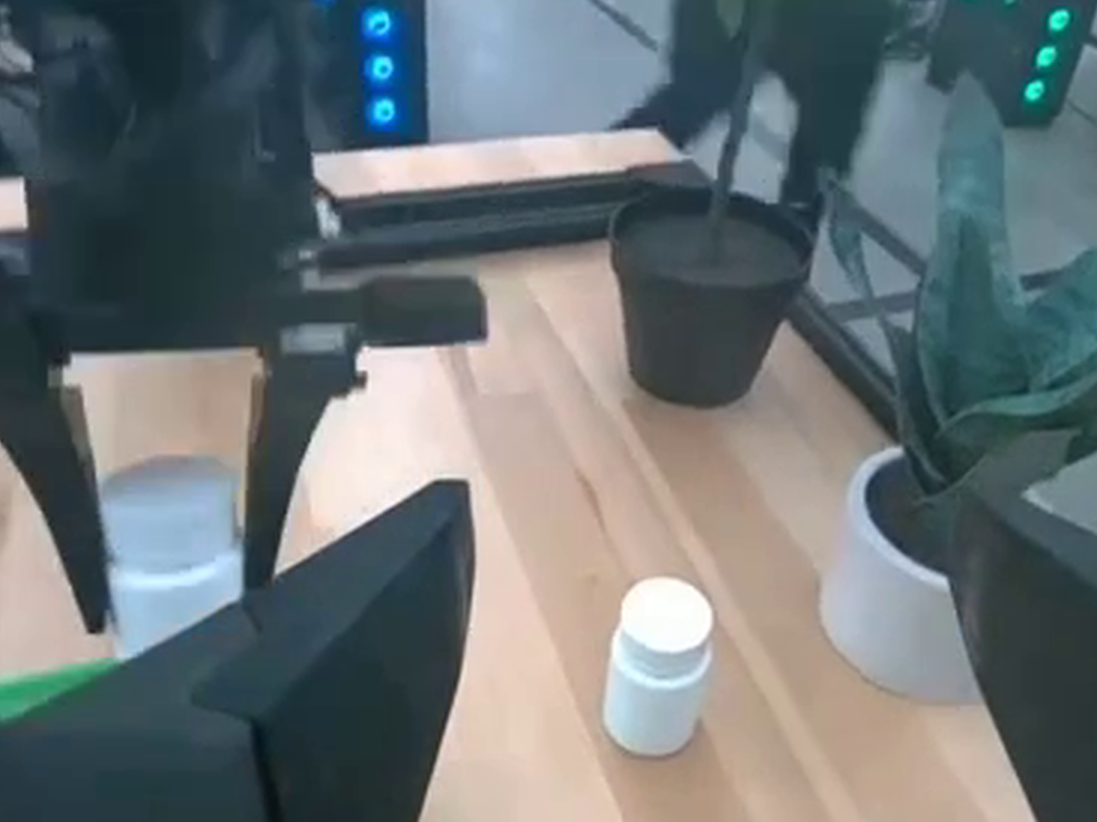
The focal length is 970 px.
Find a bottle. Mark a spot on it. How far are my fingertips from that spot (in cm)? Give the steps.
Where the fingertips would meet: at (715, 546), depth ≈ 10.9 cm
Bottle: at (659, 650), depth ≈ 37.5 cm
Forward = object depth - fingertip depth = 37.5 - 10.9 = 26.6 cm
Right of the fingertips ≈ 0.4 cm
Down from the fingertips ≈ 8.6 cm
Total distance = √(forward² + right² + down²) = √(26.6² + 0.4² + 8.6²) = 28.0 cm
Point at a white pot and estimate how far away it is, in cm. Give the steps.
Position in the image: (892, 623)
Opposite edges: (852, 478), (911, 697)
Apparent size = √((911 - 852)² + (697 - 478)²) = 227 px
True size ≈ 10.4 cm
Distance from the camera = focal length × true size / apparent size = 970 × 10.4 / 227 = 44.4 cm
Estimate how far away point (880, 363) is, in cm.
62.0
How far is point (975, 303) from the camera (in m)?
0.379
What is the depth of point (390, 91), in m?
2.679
